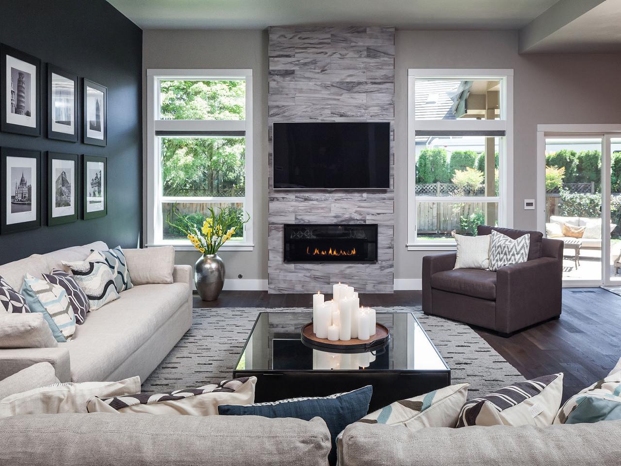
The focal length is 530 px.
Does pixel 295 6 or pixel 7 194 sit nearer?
pixel 7 194

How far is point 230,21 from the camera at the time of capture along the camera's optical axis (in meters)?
5.79

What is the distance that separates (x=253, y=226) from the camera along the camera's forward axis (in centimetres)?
630

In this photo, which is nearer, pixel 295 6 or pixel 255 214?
pixel 295 6

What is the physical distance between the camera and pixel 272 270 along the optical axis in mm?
6121

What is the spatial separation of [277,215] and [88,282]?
2.83 m

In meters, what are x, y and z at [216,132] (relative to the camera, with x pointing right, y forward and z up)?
(-1.11, 6.23, 1.19)

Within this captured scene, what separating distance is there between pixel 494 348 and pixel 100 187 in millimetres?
3762

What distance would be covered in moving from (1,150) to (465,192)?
4.87m

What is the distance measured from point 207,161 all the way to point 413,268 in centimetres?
278

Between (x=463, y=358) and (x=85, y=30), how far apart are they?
13.6ft

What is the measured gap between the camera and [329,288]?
6148 mm

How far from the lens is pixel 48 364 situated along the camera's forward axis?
5.50ft

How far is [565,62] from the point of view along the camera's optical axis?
6230 mm

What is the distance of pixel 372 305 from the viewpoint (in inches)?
214

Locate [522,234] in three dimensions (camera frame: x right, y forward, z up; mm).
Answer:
(1992, 4938, -16)

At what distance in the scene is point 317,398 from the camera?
125cm

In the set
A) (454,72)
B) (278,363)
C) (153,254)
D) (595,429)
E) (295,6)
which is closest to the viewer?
(595,429)

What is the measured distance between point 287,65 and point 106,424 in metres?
5.42

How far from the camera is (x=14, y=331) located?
2.29 meters

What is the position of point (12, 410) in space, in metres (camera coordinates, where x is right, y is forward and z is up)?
(-0.69, 1.21, -0.41)

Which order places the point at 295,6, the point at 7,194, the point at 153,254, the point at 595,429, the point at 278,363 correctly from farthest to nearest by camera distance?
the point at 295,6 > the point at 153,254 > the point at 7,194 > the point at 278,363 > the point at 595,429

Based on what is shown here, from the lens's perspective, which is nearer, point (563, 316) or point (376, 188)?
point (563, 316)
